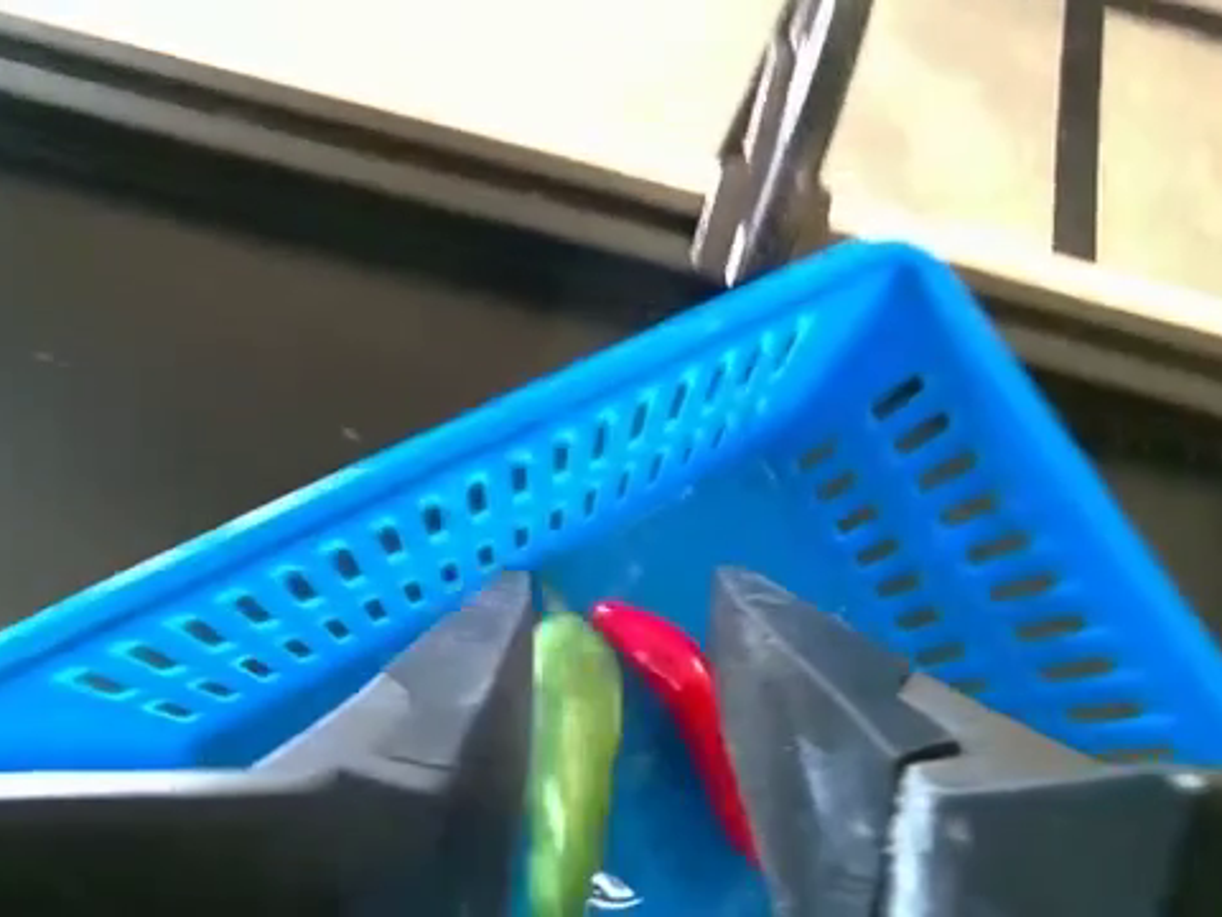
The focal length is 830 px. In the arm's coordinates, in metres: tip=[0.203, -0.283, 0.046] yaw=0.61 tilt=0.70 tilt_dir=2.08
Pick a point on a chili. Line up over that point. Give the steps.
Chili: pixel (663, 668)
Spot straight below the gripper: (598, 639)
Gap right in the image ≈ 0.012 m
Gap up in the image ≈ -0.004 m
Image right, in the arm's axes = (cos(yaw), sin(yaw)) = (cos(0.61), sin(0.61)) = (0.820, 0.573)
Image up, in the arm's axes = (-sin(yaw), cos(yaw)) = (-0.573, 0.820)
Move = gap right · image right + gap up · image up = 0.012 · (0.820, 0.573) + (-0.004) · (-0.573, 0.820) = (0.012, 0.004) m
Target = tip + move = (0.203, -0.283) + (0.012, 0.004) = (0.215, -0.279) m
Length of the move = √(0.012² + 0.004²) = 0.013 m
Lined up before moving (within 0.02 m)? 0.013 < 0.02, so yes
